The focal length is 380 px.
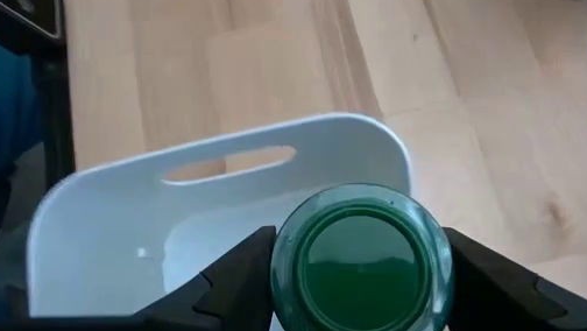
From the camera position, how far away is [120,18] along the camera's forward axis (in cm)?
25.8

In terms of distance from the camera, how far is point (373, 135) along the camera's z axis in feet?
0.440

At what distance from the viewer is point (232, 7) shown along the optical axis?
0.246 m

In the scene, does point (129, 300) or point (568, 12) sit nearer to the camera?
point (129, 300)

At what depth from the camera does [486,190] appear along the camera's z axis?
0.630 feet

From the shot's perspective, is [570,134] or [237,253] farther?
[570,134]

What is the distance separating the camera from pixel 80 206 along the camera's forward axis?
0.150 metres

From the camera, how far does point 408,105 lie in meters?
0.211

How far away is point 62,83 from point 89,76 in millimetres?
18

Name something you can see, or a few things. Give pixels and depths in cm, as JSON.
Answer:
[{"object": "white tray", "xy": [216, 198], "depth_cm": 20.5}, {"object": "green-lidded jar", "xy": [362, 279], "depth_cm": 8.2}]

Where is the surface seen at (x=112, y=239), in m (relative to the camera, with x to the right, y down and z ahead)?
(-0.080, 0.033, 0.172)

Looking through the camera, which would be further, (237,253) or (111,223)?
(111,223)

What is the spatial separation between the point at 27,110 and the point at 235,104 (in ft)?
1.725

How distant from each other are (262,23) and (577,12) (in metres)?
0.186

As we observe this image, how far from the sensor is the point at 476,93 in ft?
0.675

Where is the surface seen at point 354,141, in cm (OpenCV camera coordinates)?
(2.4, -0.9, 14.6)

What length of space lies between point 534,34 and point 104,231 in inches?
9.71

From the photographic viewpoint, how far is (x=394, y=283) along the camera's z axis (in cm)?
8.0
